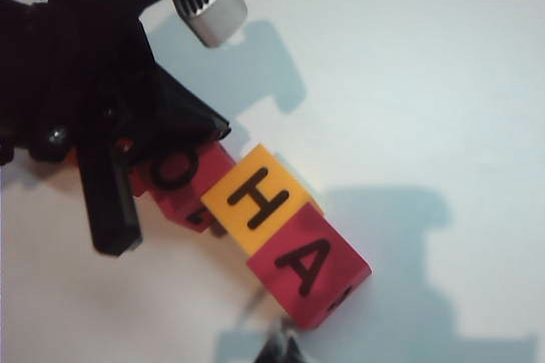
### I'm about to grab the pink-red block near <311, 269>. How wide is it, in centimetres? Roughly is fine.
I'd say 5 centimetres.

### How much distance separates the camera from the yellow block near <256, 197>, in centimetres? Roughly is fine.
Approximately 27 centimetres.

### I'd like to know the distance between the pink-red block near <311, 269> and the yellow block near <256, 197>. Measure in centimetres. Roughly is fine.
That's roughly 5 centimetres.

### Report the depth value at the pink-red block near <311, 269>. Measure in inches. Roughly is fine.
Depth: 10 inches.

